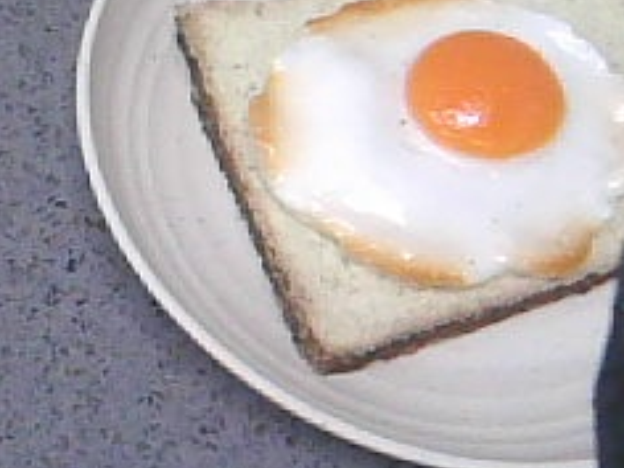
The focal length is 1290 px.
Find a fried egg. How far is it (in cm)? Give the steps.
Location: (445, 130)
Edges: (303, 32), (595, 232)
Span in the image = √((595 - 303)² + (232 - 32)²) = 354 px
True span ≈ 9.0 cm
Depth = focal length × true span / span in the image = 1290 × 9.0 / 354 = 32.8 cm
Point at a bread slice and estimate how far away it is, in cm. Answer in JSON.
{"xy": [350, 310], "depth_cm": 30.8}
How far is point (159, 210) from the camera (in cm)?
33.1
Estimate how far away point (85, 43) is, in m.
0.337
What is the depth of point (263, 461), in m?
0.303
